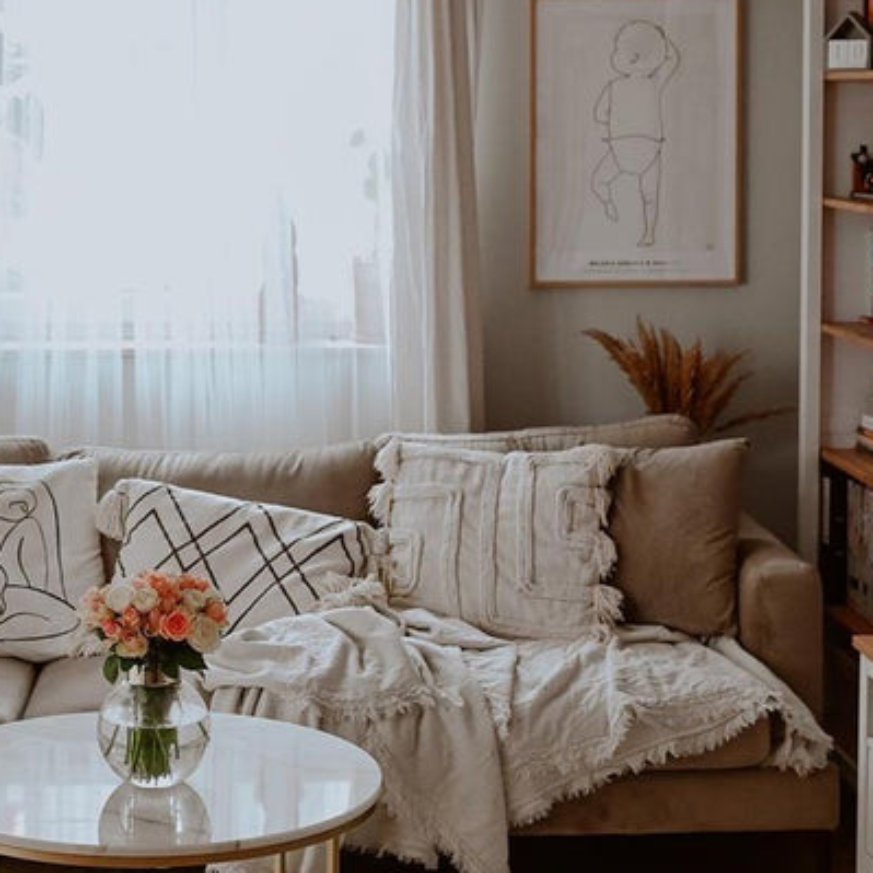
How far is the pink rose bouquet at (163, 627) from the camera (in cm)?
348.8
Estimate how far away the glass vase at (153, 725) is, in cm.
353.5
